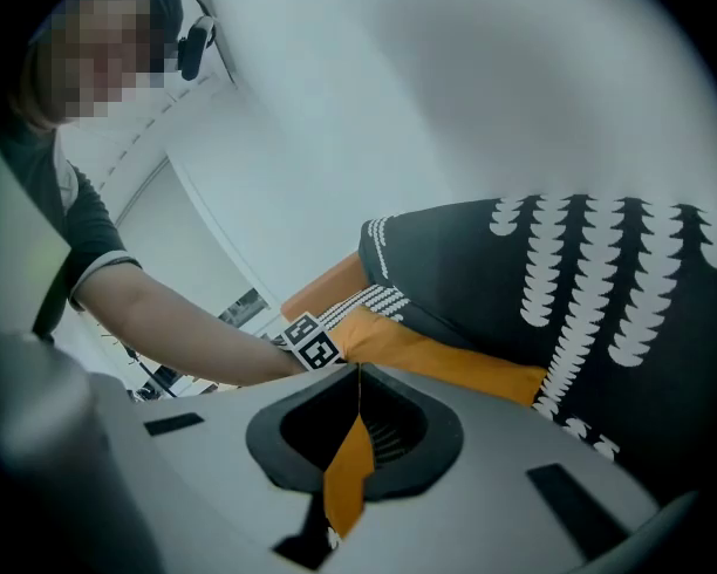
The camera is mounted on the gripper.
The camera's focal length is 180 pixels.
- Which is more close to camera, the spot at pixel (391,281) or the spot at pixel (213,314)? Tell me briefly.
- Looks like the spot at pixel (391,281).
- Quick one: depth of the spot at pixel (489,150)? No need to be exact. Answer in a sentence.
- It's about 0.19 m away.
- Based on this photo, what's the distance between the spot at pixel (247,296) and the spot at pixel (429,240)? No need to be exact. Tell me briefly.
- approx 2.07 m
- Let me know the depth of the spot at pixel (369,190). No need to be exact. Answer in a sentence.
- That's 0.62 m.
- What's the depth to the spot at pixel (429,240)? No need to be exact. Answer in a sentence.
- It's 0.42 m away.
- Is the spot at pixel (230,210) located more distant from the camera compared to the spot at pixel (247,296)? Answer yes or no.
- No
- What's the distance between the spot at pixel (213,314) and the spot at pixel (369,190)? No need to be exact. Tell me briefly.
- About 2.04 m apart.
